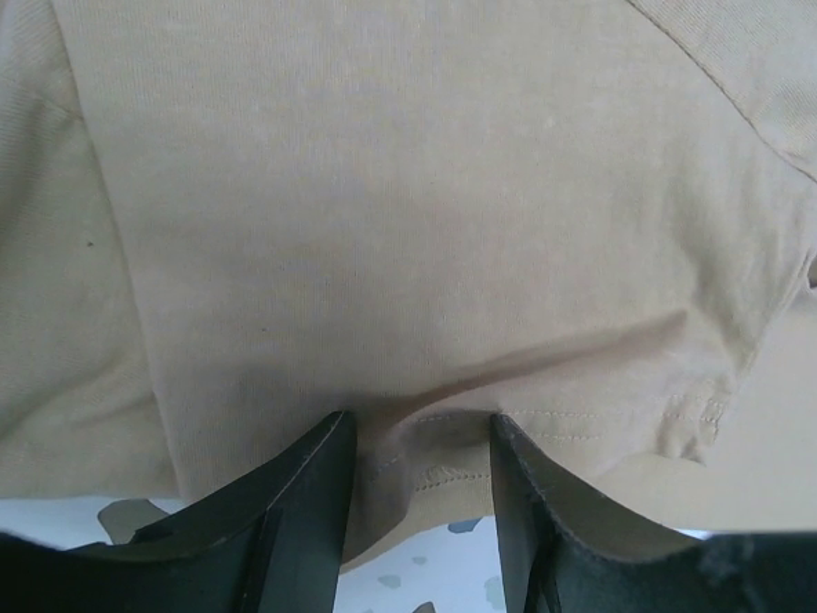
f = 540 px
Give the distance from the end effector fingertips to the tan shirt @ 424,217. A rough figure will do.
56 mm
